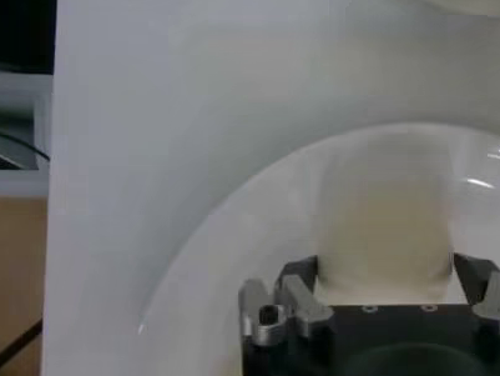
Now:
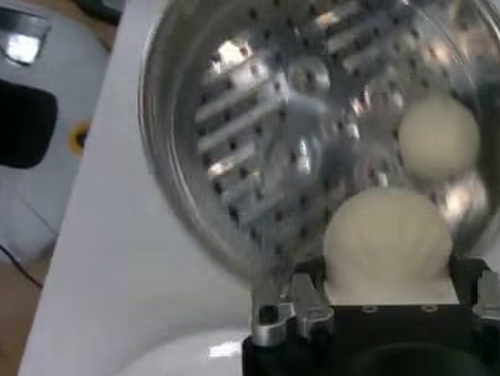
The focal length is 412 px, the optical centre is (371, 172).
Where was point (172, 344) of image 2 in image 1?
[294, 169]
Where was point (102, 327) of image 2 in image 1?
[167, 165]
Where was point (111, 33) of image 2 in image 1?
out of view
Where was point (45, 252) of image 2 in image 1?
hidden
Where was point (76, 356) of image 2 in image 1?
[135, 217]
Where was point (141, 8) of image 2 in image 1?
out of view
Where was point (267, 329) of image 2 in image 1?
on the gripper
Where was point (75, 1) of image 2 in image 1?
out of view
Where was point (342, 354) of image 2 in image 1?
on the gripper
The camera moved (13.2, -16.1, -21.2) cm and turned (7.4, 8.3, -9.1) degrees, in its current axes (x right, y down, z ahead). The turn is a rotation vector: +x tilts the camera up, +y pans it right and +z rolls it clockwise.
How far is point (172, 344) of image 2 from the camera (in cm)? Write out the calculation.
In image 1: (294, 169)
Lens distortion: small
Without the rotation = (294, 169) rotated by (-7.4, -8.3, 9.1) degrees = (227, 206)
Shift in y = 206 - 344 = -138 px
Pixels from centre = 206 - 172 = 34 px
Depth = (focal length * move down - pixels from centre * move ahead) / shift = (412 * (-16.1) - 34 * (-21.2)) / (-138) = (-6633.2 - (-720.8)) / (-138) = -5912.4 / (-138) = 42.8 cm
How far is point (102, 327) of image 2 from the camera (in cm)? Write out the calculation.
In image 1: (167, 165)
Lens distortion: small
Without the rotation = (167, 165) rotated by (-7.4, -8.3, 9.1) degrees = (86, 180)
Shift in y = 180 - 327 = -147 px
Pixels from centre = 180 - 172 = 8 px
Depth = (focal length * move down - pixels from centre * move ahead) / shift = (412 * (-16.1) - 8 * (-21.2)) / (-147) = (-6633.2 - (-169.6)) / (-147) = -6463.6 / (-147) = 44.0 cm
